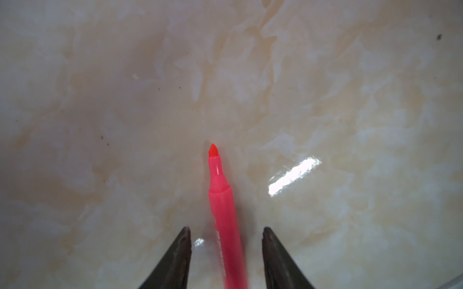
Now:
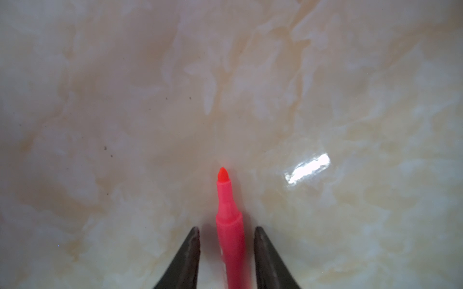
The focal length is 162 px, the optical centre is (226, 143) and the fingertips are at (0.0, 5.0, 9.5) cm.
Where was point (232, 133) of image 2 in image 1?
[218, 115]
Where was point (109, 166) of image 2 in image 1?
[105, 154]
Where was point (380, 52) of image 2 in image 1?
[331, 44]
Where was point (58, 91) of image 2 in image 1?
[56, 87]
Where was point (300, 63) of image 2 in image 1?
[270, 55]
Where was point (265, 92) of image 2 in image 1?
[244, 79]
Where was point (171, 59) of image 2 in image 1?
[162, 55]
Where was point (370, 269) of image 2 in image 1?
[343, 227]
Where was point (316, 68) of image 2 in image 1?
[283, 58]
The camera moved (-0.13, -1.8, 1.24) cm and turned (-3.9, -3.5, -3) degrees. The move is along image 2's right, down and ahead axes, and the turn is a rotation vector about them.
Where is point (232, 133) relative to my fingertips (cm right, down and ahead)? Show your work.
Same point in image 1: (218, 115)
Lens distortion: small
Without the rotation = (218, 115) rotated by (3.9, 3.5, 3) degrees = (230, 103)
Parallax in y = 103 - 133 = -30 px
Pixels from centre = 103 - 143 = -40 px
Depth = (focal length × move down - pixels from centre × move ahead) / parallax = (162 × (-1.8) - (-40) × 1.24) / (-30) = (-291.6 - (-49.6)) / (-30) = -242 / (-30) = 8.1 cm
Right of the camera = (x - centre x) × depth / focal length = (232 - 226) × 8.1 / 162 = 0.3 cm
Down from the camera = (y - centre y) × depth / focal length = (133 - 143) × 8.1 / 162 = -0.5 cm
From the fingertips = (right, down, depth) - fingertips = (0.3, -0.5, 8.1) - (0.0, 5.0, 9.5) = (0.3, -5.5, -1.4) cm
Between the fingers? no
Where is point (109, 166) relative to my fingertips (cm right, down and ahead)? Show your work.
Same point in image 1: (105, 154)
Lens distortion: small
Without the rotation = (105, 154) rotated by (3.9, 3.5, 3) degrees = (120, 137)
Parallax in y = 137 - 166 = -29 px
Pixels from centre = 137 - 143 = -6 px
Depth = (focal length × move down - pixels from centre × move ahead) / parallax = (162 × (-1.8) - (-6) × 1.24) / (-29) = (-291.6 - (-7.44)) / (-29) = -284.16 / (-29) = 9.8 cm
Right of the camera = (x - centre x) × depth / focal length = (109 - 226) × 9.8 / 162 = -7.1 cm
Down from the camera = (y - centre y) × depth / focal length = (166 - 143) × 9.8 / 162 = 1.4 cm
From the fingertips = (right, down, depth) - fingertips = (-7.1, 1.4, 9.8) - (0.0, 5.0, 9.5) = (-7.1, -3.6, 0.3) cm
Between the fingers? no
